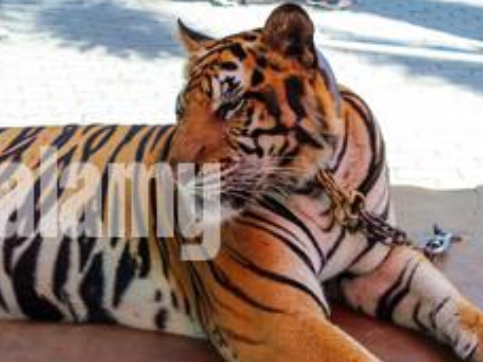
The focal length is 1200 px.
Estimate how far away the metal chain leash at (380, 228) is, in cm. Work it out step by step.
Edge pixels: (317, 180), (451, 247)
True size ≈ 39.2 cm
Size in pixels = √((451 − 317)² + (247 − 180)²) = 150 px
Depth = focal length × true size ÷ size in pixels = 1200 × 39.2 ÷ 150 = 313.6 cm
